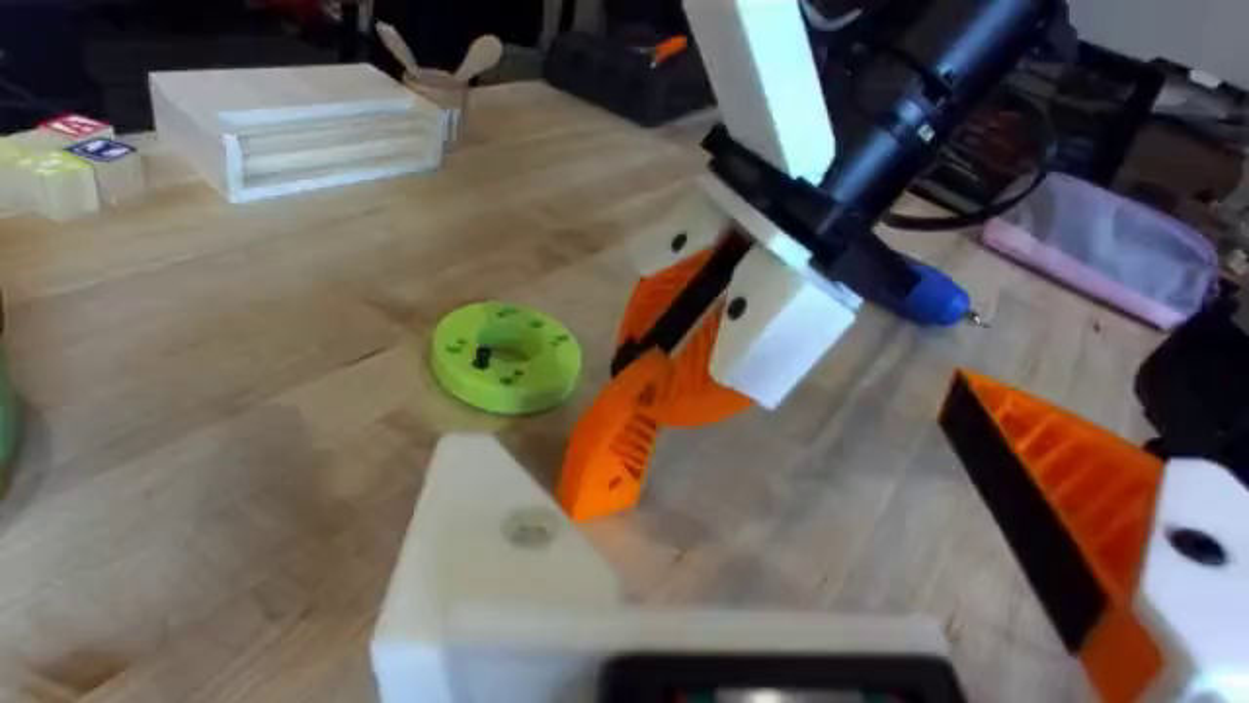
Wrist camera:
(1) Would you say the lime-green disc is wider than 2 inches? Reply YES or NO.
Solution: YES
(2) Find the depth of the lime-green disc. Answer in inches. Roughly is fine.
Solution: about 17 inches
